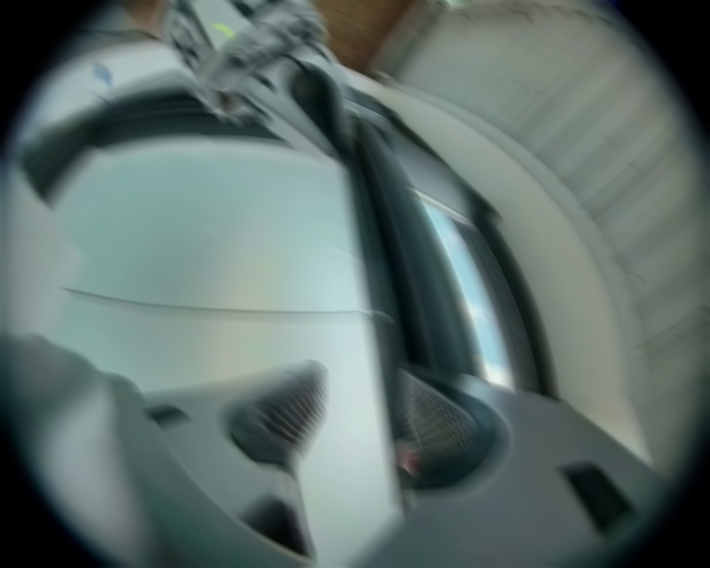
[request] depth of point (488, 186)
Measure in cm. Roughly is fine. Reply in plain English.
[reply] As far as I can tell, point (488, 186) is 65 cm from the camera.
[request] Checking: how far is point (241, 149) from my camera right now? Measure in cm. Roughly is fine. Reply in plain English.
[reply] Point (241, 149) lies at roughly 25 cm from the camera.
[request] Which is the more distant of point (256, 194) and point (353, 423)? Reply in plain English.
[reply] Ranking point (256, 194) and point (353, 423) by depth, the farther comes out as point (256, 194).
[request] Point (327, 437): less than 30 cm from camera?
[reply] yes
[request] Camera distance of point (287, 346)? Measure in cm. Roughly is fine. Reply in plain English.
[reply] From the viewpoint of this photo, point (287, 346) is 16 cm away.
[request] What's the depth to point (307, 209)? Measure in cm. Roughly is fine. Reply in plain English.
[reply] The depth of point (307, 209) is 25 cm.
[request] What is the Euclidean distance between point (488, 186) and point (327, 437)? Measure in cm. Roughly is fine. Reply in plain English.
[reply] Going straight from point (488, 186) to point (327, 437) covers 108 cm.
